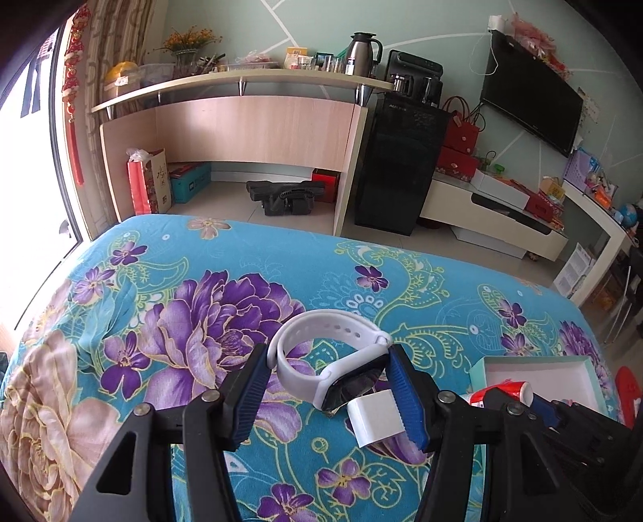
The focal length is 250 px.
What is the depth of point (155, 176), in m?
0.95
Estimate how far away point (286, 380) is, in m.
0.10
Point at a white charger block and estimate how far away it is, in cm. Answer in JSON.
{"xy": [373, 414], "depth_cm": 18.0}
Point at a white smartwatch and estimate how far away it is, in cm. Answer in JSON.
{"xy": [351, 376], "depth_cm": 10.2}
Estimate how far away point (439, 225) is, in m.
1.43
